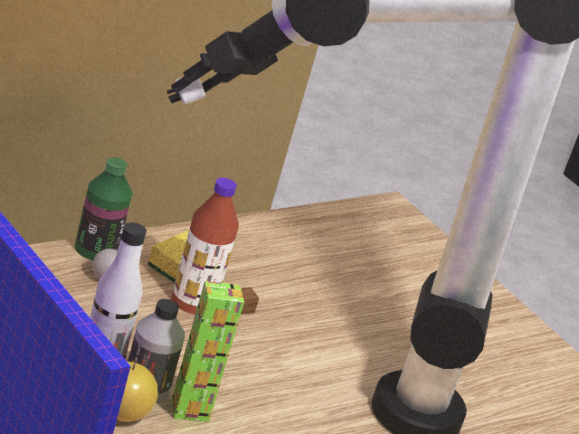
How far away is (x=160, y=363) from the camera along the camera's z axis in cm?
234.6

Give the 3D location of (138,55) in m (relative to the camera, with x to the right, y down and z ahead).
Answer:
(-0.252, -0.271, 2.970)

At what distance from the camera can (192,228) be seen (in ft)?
8.31

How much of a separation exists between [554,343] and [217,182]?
2.065 feet

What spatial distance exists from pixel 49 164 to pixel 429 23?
2.66 meters

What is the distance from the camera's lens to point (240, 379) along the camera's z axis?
2476 mm

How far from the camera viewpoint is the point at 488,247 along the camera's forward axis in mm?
2321

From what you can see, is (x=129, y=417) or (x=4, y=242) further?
(x=129, y=417)

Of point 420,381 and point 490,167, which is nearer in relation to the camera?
point 490,167

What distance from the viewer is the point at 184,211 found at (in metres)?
3.25

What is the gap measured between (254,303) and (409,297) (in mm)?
288

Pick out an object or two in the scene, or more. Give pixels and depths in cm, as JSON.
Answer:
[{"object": "bottle", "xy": [104, 211], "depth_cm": 259.1}]

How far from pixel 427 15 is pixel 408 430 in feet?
2.00

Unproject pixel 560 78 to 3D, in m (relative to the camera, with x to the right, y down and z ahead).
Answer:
(0.339, -0.174, 2.215)

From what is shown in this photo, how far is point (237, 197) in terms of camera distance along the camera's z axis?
10.859ft

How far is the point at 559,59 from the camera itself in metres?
2.19

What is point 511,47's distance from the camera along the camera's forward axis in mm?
2207

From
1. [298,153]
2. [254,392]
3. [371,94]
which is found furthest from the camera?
[371,94]
